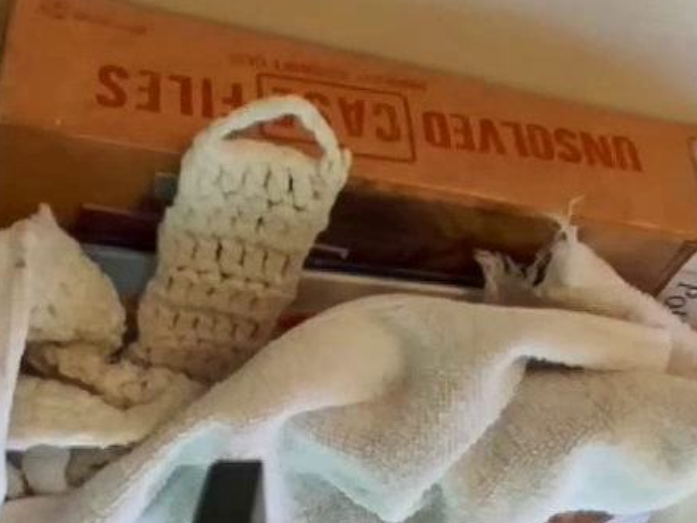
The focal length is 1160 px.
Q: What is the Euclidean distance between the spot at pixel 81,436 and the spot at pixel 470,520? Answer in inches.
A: 4.8 inches
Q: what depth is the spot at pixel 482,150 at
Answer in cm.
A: 35.2 centimeters
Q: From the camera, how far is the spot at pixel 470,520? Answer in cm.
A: 35.5 centimeters
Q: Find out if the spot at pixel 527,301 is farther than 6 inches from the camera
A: yep
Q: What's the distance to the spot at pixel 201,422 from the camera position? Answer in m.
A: 0.322 meters
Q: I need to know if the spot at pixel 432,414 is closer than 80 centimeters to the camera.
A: yep
